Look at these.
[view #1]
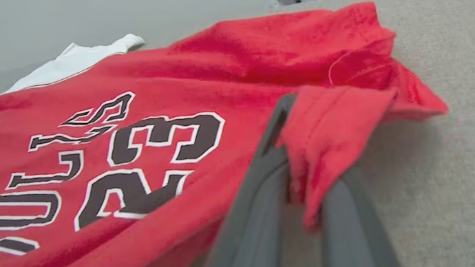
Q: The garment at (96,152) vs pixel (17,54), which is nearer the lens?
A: the garment at (96,152)
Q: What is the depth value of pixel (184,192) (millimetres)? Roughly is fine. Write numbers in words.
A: one hundred seventy-three millimetres
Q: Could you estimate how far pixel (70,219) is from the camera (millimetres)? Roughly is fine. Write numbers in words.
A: two hundred twenty-three millimetres
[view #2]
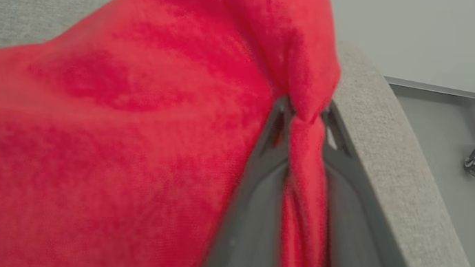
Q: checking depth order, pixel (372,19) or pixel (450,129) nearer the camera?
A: pixel (372,19)
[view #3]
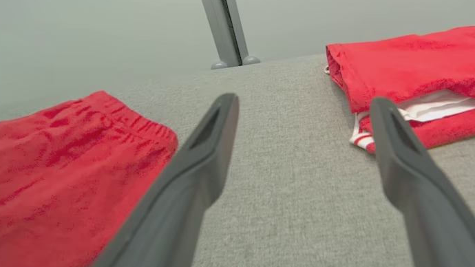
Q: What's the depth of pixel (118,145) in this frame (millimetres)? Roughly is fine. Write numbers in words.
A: two hundred sixty-three millimetres
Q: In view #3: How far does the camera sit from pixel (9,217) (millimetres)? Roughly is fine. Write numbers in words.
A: two hundred twenty-nine millimetres
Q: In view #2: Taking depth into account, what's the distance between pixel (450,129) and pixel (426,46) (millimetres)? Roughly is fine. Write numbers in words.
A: one hundred ninety-seven millimetres
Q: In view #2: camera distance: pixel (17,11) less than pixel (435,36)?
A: yes
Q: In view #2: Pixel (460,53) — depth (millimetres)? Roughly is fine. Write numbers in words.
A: six hundred twenty-two millimetres
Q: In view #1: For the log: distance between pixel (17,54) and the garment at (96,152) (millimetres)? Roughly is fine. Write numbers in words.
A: eight hundred thirty-four millimetres
